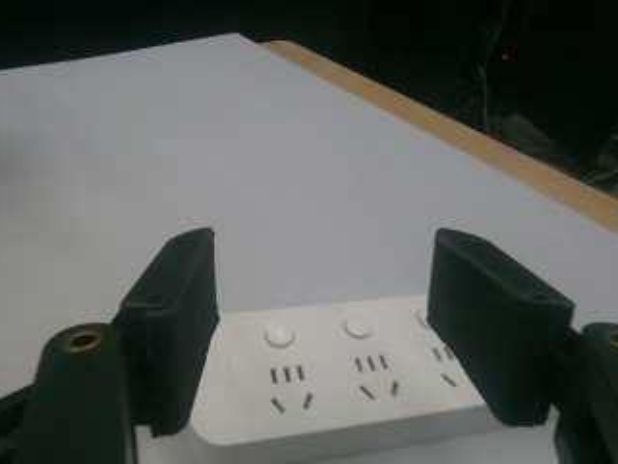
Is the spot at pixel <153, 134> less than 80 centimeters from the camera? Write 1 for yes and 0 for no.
1
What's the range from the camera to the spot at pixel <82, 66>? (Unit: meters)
0.504 meters
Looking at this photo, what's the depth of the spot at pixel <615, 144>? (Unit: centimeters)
171.9 centimeters
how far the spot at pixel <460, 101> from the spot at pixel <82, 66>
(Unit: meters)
1.884 meters
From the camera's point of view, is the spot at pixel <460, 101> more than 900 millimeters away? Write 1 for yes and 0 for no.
1
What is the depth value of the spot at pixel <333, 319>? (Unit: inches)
8.8 inches
